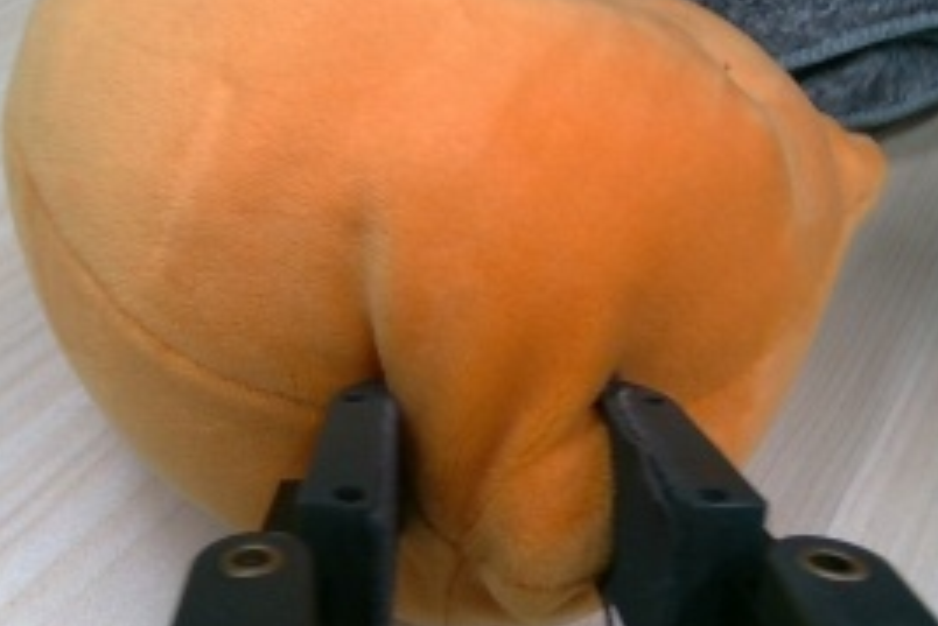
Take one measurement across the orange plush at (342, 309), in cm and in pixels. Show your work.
Actual span: about 11.5 cm
Opposite edges: (47, 309), (820, 309)
Span in the image = 820 - 47 = 773 px
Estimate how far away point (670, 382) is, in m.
0.098
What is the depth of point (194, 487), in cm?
10.7
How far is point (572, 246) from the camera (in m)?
0.098
